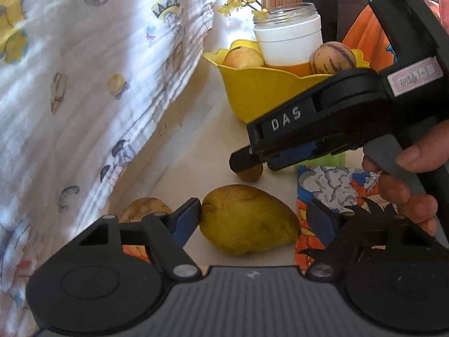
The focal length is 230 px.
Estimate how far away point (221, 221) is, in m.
0.139
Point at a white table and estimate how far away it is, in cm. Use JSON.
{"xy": [195, 154], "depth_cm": 27.3}
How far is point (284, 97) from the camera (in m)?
0.241
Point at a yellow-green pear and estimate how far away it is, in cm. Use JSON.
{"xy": [249, 219], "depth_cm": 14.1}
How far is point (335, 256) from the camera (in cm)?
6.5
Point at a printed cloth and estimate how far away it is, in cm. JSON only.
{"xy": [94, 54], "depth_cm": 11.5}
